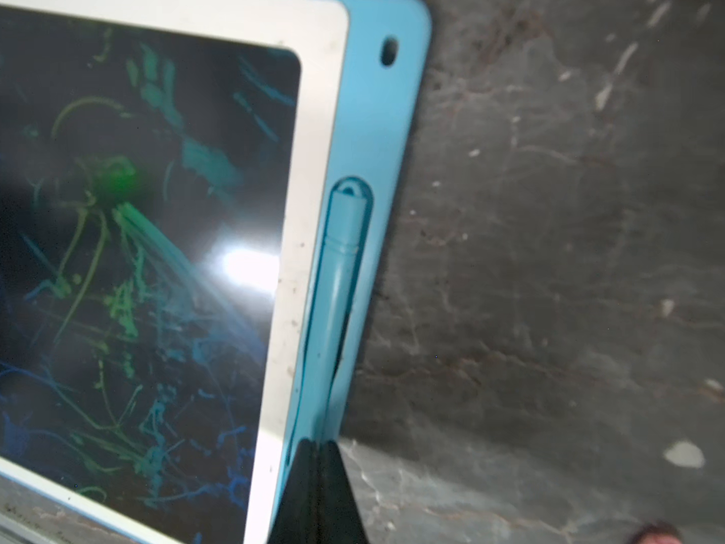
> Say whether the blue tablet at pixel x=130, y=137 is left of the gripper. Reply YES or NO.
YES
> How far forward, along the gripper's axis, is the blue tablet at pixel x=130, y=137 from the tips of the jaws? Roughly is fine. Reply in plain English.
The gripper's remaining advance to be level with the blue tablet at pixel x=130, y=137 is 3 centimeters.
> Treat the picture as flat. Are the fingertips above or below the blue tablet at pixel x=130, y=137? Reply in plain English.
The fingertips appear below the blue tablet at pixel x=130, y=137 in the picture.
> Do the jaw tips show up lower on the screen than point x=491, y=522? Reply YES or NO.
NO.
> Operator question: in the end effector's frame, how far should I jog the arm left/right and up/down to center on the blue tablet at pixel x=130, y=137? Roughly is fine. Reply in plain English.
Aligning the claw with the blue tablet at pixel x=130, y=137 in the tool frame takes 5 centimeters left and 8 centimeters up.
